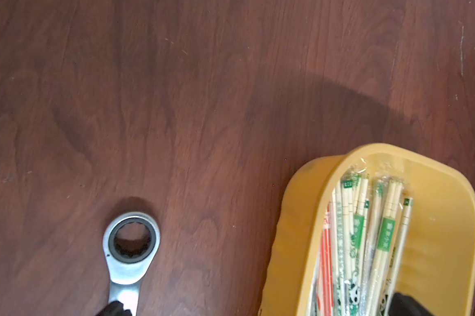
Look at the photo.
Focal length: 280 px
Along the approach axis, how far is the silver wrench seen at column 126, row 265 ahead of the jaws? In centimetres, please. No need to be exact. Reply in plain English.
In the gripper's forward direction, the gap from the tips to the silver wrench seen at column 126, row 265 measures 5 cm.

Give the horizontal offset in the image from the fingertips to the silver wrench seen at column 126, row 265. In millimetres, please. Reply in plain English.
I need to move sideways to line up with the silver wrench seen at column 126, row 265, and the move is 81 mm left.

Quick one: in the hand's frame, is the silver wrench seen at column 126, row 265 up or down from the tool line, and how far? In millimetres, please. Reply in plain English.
The up/down offset of the silver wrench seen at column 126, row 265 from the tool axis, in gripper coordinates, is 43 mm down.

